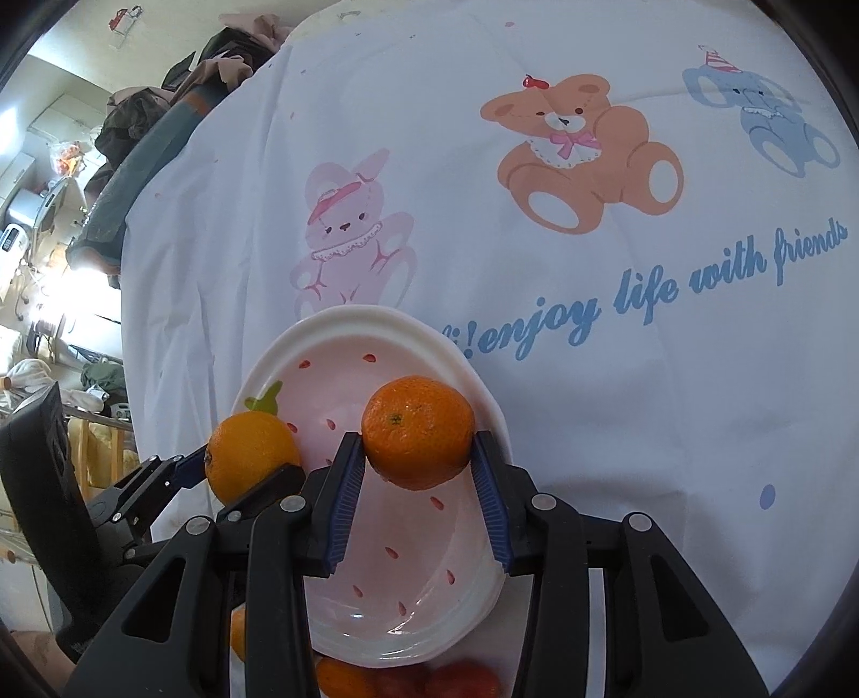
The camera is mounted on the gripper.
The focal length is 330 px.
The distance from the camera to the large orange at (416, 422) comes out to 0.105 m.
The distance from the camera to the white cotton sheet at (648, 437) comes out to 0.101 m.
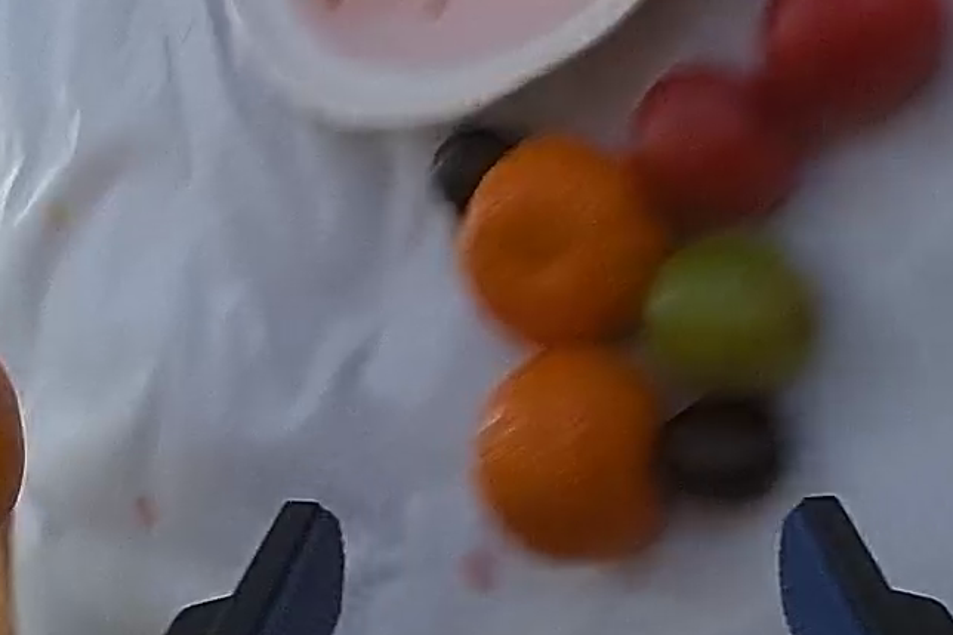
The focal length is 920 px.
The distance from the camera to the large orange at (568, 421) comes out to 0.166 m.
